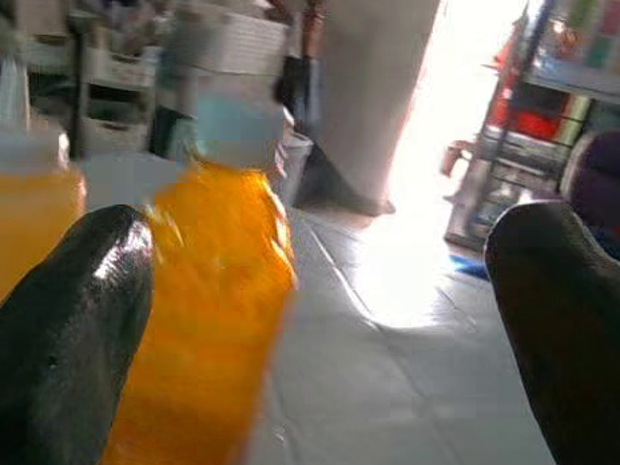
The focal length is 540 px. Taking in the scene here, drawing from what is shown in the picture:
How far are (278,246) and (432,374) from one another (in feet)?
0.92

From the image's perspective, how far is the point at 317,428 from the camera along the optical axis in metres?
0.32

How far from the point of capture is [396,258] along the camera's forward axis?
60.4 centimetres

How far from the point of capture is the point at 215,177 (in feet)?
0.54

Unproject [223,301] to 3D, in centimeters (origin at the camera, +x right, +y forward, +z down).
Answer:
(-2.5, 15.7, 2.0)

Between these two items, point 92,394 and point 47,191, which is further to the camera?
point 47,191

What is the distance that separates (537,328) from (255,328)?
0.09m

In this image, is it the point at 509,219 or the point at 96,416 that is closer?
the point at 96,416

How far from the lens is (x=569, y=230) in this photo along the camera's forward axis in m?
0.09

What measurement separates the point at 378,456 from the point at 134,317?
0.866 feet

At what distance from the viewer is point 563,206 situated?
9.9cm

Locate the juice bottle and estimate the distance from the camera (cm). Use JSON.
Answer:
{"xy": [195, 332], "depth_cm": 15.3}

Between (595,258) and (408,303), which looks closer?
(595,258)

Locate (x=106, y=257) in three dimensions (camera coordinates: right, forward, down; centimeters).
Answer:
(-3.0, 8.0, 0.4)

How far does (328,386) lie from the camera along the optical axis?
14.31 inches

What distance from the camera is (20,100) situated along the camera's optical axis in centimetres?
18.5

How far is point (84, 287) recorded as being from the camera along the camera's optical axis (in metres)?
0.07

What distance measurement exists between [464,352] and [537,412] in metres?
0.38
